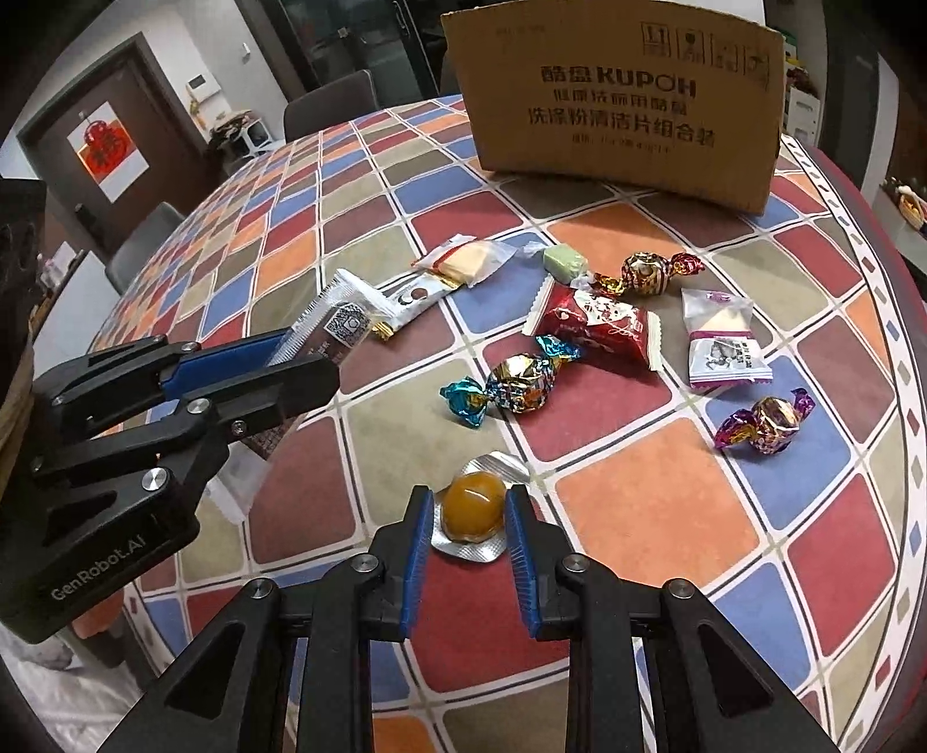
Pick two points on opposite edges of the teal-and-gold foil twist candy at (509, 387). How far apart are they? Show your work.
Real size ≈ 5.9 cm
Edges: (457, 415), (579, 350)
Apparent size = sqrt((579 - 457)^2 + (415 - 350)^2) = 138 px
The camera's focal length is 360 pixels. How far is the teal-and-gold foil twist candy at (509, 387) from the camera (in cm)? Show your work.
Depth = focal length * real size / apparent size = 360 * 5.9 / 138 = 15.4 cm
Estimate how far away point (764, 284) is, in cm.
14.9
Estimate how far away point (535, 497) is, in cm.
13.3
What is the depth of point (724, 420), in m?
0.125
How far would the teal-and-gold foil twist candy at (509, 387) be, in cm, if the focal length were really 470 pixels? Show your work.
Depth = focal length * real size / apparent size = 470 * 5.9 / 138 = 20.1 cm
